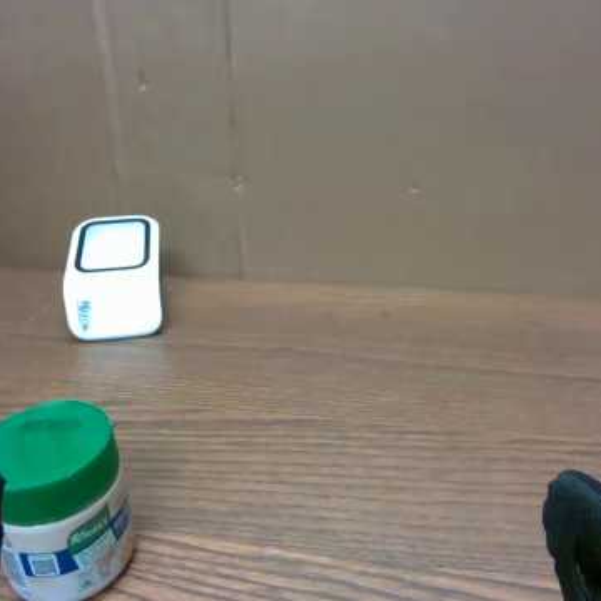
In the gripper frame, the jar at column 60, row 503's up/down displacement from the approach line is 11.5 centimetres down.
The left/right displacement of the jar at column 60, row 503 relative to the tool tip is 10.3 centimetres to the left.
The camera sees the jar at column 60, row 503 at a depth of 24.4 centimetres.
